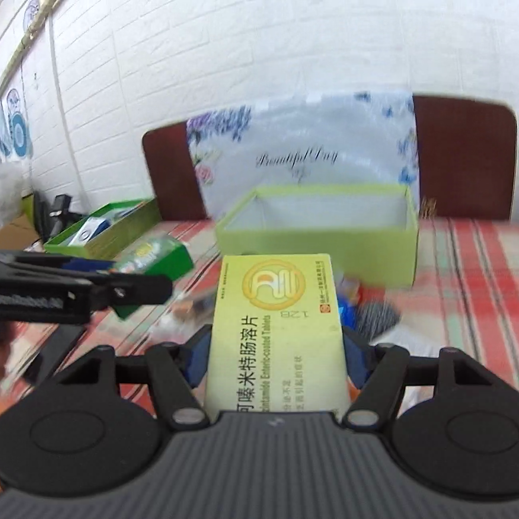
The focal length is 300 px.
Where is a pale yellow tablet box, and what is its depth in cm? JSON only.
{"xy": [277, 319], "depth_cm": 12.8}
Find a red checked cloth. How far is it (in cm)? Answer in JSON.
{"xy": [494, 288], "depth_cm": 32.5}
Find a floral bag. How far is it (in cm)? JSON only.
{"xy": [303, 152], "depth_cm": 55.5}
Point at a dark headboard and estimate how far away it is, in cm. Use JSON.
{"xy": [466, 156], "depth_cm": 44.4}
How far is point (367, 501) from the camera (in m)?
0.03
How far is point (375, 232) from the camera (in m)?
0.34
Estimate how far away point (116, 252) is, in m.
0.63
